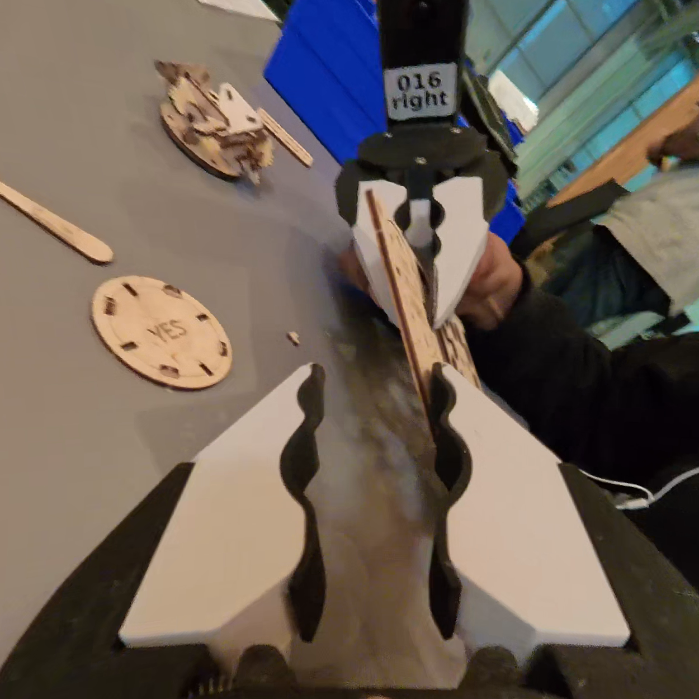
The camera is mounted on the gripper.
How do the surface at [245, 193] and the surface at [497, 79] compare, which is closer to the camera?
a. the surface at [245, 193]
b. the surface at [497, 79]
a.
Nearer to camera: the surface at [294, 633], or the surface at [138, 335]?
a. the surface at [138, 335]
b. the surface at [294, 633]
b.
So how far away from us is the surface at [360, 111] in this picture?
a. 18 inches
b. 10 inches
c. 33 inches
a.
What is the true 3D distance from the surface at [497, 79] to the surface at [462, 12]?
a. 106 inches
b. 52 inches
a.
The surface at [193, 148] or the surface at [462, 12], which one's closer?
a. the surface at [462, 12]
b. the surface at [193, 148]
a.
How far would I have to move to get from the surface at [193, 148] to the surface at [138, 335] in a straight line?
a. 2 inches
b. 6 inches
c. 3 inches
b.
What's the 3D distance the surface at [245, 193] to the surface at [294, 633]?
a. 21 inches
b. 39 inches
c. 11 inches
c.
